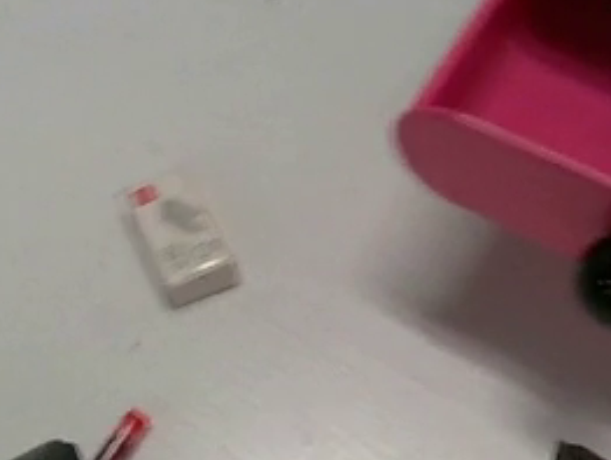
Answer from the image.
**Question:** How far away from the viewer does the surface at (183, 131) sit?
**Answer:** 0.436 m, roughly.

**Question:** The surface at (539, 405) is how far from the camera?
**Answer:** 0.347 m from the camera.

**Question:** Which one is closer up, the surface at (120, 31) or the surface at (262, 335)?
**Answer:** Should be the surface at (262, 335).

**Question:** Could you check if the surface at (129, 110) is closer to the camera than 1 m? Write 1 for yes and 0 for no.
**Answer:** 1

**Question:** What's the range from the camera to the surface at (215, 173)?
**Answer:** It's roughly 0.421 m from the lens.

